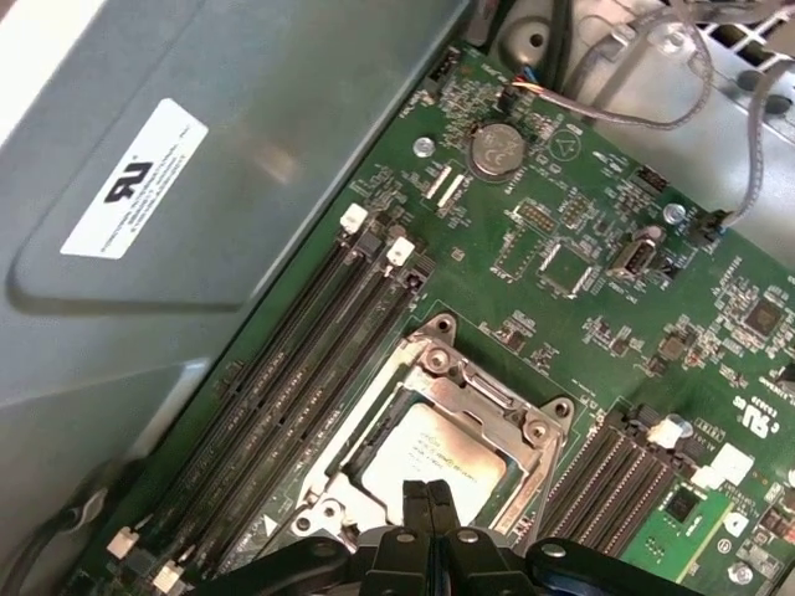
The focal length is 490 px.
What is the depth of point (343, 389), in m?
0.188
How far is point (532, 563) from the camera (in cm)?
10.3
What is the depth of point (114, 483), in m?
0.183
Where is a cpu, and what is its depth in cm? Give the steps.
Location: (432, 457)
Edges: (383, 444), (478, 512)
Span in pixels = √((478 − 383)² + (512 − 444)²) = 117 px
Physical span ≈ 4.3 cm
Depth = focal length × physical span / span in pixels = 490 × 4.3 / 117 = 18.0 cm
